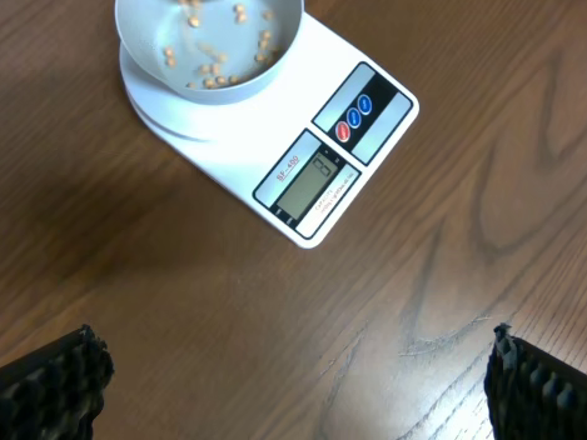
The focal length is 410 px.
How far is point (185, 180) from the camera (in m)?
0.321
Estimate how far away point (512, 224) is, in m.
0.328
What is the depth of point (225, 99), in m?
0.265
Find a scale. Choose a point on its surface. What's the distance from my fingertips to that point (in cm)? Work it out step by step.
Where the fingertips would meet: pixel (297, 359), depth ≈ 9.5 cm
Scale: pixel (293, 145), depth ≈ 30.9 cm
Forward = object depth − fingertip depth = 30.9 − 9.5 = 21.4 cm
Right of the fingertips ≈ -0.5 cm
Down from the fingertips ≈ -8.7 cm
Straight-line distance = √(forward² + right² + down²) = √(21.4² + (-0.5)² + (-8.7)²) = 23.1 cm
